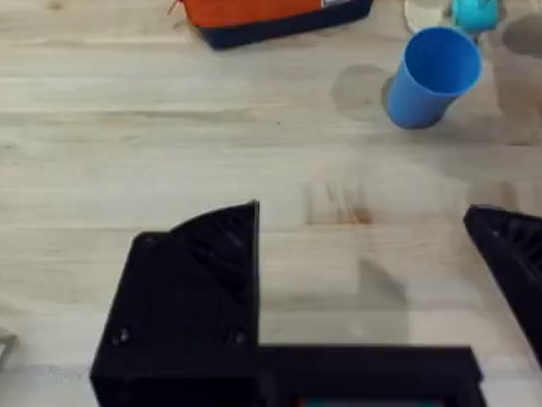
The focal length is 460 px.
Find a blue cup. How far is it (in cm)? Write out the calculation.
Location: (442, 63)
Endpoints: (389, 116), (466, 36)
Apparent size = √((466 - 389)² + (116 - 36)²) = 111 px
True size ≈ 11.2 cm
Depth = focal length · true size / apparent size = 460 · 11.2 / 111 = 46.4 cm
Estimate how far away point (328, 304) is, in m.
0.48
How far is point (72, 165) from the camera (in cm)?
52.3
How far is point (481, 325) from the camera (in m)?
0.47
